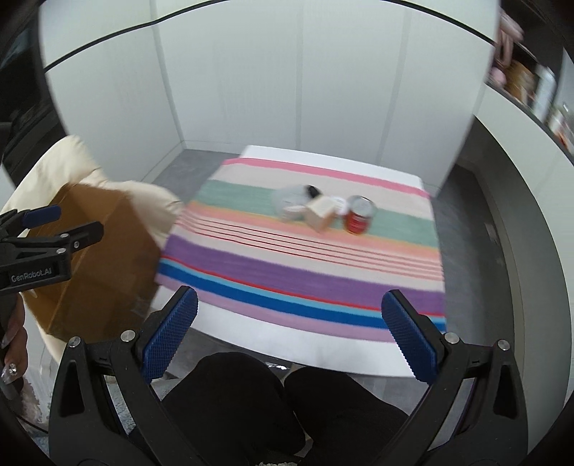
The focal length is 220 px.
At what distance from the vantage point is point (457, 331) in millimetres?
682

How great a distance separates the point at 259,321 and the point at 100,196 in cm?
39.4

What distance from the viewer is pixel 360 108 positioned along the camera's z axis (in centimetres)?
94.9

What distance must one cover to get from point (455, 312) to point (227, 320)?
979mm

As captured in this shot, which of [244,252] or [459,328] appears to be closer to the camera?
[244,252]

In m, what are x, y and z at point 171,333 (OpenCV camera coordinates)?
(-0.050, 0.046, 0.078)

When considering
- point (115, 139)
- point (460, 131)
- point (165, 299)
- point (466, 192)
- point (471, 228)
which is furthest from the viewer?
point (466, 192)

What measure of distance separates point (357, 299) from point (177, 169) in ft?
4.688

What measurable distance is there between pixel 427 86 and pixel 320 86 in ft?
1.739

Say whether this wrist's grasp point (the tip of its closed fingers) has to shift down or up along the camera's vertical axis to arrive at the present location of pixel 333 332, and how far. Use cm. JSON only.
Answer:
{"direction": "down", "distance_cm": 14.0}

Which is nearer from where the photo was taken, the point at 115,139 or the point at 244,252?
the point at 244,252

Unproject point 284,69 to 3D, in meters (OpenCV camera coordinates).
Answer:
(-0.017, -0.776, 0.894)

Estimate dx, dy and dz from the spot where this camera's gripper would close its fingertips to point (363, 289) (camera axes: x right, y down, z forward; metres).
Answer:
(0.137, 0.078, 0.249)

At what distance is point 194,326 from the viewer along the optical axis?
0.335 m

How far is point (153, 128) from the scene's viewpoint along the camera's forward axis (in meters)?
1.137

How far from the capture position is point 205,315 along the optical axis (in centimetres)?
34.9

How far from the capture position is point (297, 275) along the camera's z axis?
0.400 meters

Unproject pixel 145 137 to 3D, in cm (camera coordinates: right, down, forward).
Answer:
(-89.6, -56.3, 110.2)

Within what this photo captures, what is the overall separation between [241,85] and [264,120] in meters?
0.251

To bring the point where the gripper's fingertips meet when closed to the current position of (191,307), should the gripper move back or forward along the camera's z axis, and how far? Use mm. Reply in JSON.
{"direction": "back", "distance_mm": 31}

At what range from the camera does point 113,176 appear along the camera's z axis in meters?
0.949

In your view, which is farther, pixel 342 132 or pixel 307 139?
pixel 307 139

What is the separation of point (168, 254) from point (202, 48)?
1153 millimetres

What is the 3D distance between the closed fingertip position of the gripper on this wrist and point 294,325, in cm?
24.8

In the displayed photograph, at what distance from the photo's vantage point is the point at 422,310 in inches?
13.48

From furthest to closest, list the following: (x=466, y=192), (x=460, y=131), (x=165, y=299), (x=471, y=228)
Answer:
1. (x=466, y=192)
2. (x=471, y=228)
3. (x=460, y=131)
4. (x=165, y=299)

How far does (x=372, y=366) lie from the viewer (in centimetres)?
29.1
